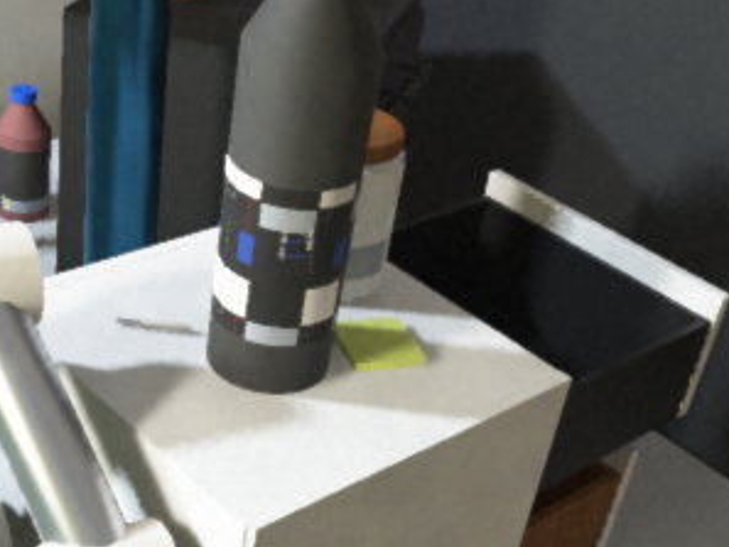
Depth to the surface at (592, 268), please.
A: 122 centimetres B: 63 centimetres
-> A
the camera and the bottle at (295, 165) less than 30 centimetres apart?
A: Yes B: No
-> B
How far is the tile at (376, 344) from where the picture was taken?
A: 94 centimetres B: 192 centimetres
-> A
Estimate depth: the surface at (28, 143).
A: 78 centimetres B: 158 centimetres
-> B
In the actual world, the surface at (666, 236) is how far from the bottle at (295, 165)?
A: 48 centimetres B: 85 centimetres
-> B
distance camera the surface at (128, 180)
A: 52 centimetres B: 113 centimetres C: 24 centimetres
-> B
